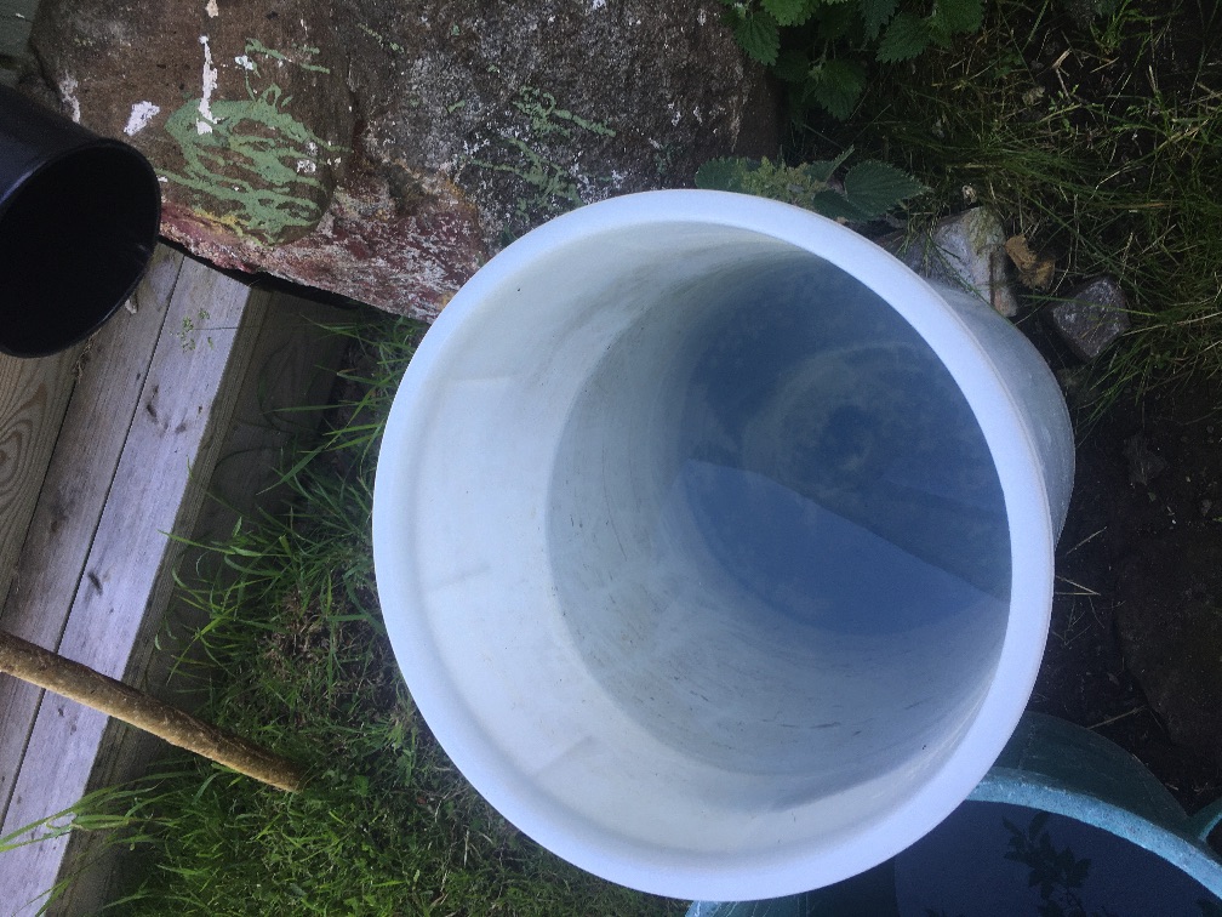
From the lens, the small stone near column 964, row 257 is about 4 feet away.
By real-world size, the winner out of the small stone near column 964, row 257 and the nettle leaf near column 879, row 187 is the small stone.
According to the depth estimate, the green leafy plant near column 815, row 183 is 4 feet from the camera.
